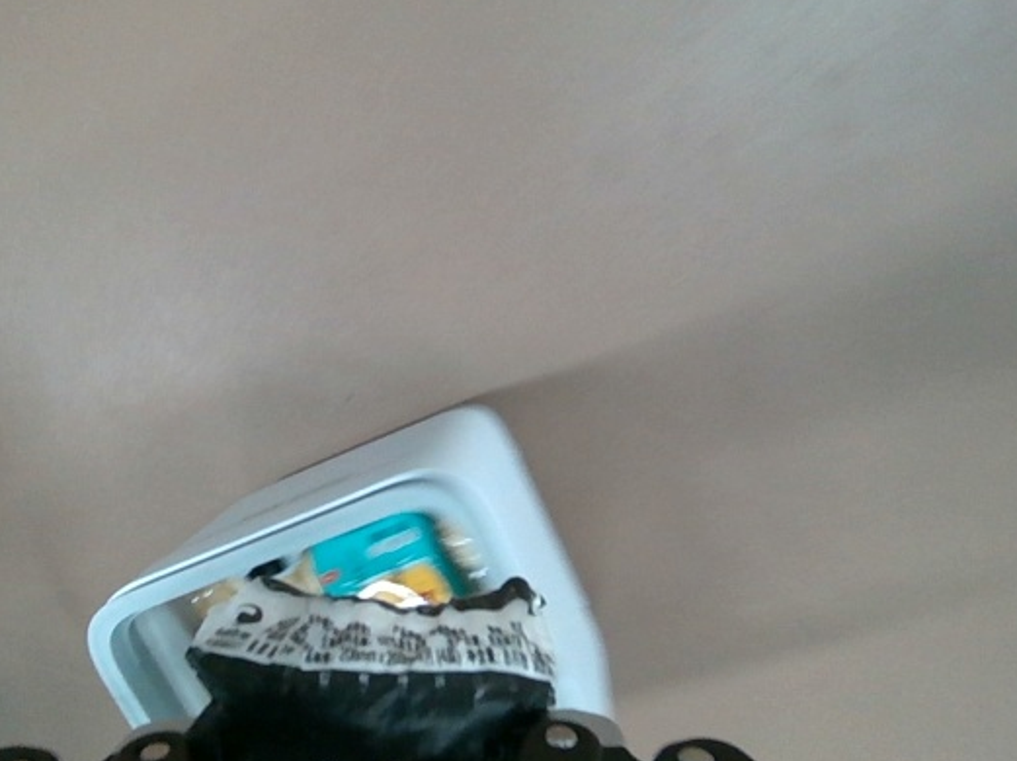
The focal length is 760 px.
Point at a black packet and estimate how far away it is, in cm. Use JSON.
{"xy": [366, 709], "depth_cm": 11.0}
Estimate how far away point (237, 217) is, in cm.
33.6
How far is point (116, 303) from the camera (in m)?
0.355
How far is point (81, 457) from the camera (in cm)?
37.8
